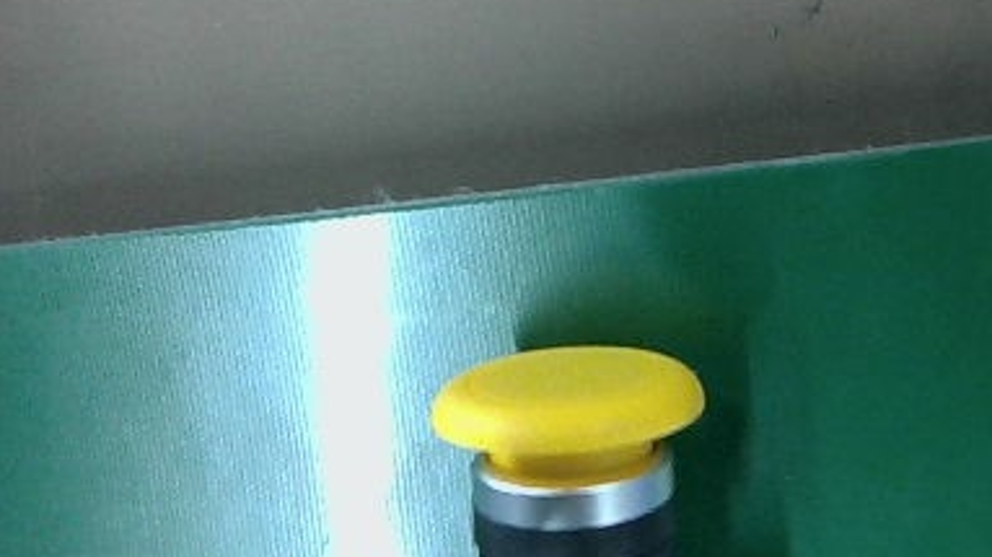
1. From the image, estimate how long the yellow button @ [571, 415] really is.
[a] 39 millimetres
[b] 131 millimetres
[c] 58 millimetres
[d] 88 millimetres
a
